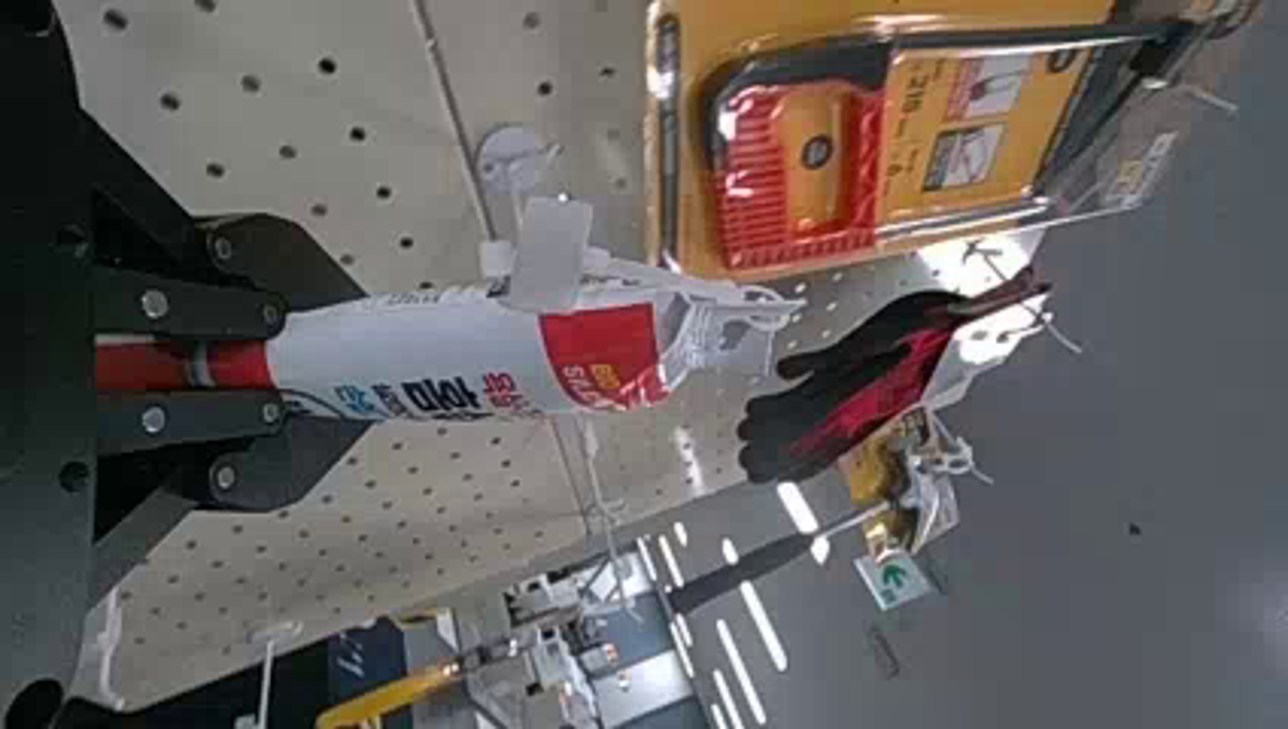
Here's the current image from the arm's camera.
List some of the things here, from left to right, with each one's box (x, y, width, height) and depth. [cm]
metal pegboard hook: [249, 620, 55, 109]; 52.7 cm
metal pegboard hook: [410, 0, 88, 240]; 31.1 cm
metal pegboard hook: [477, 125, 85, 69]; 30.5 cm
black red work glove: [738, 267, 310, 216]; 38.3 cm
metal pegboard hook: [920, 407, 76, 79]; 58.0 cm

